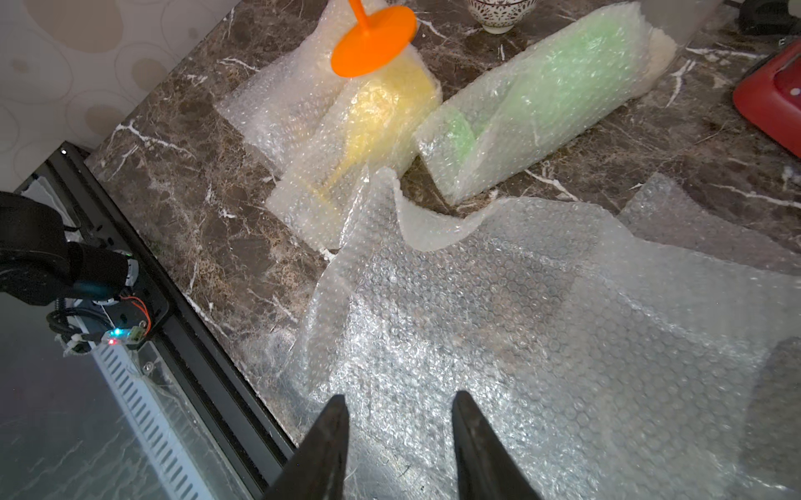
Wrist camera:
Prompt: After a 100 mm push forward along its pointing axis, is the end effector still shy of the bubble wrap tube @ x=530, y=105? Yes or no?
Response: yes

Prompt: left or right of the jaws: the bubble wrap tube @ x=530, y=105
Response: right

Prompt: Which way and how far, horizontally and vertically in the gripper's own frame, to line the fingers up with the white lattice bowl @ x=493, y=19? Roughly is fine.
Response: 0.12 m right; 0.17 m up

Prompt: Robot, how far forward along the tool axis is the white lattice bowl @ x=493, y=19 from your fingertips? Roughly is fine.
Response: about 0.38 m

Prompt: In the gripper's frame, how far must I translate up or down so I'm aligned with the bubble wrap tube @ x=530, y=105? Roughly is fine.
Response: 0.08 m up

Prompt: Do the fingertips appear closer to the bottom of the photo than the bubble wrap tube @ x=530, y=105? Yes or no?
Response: yes

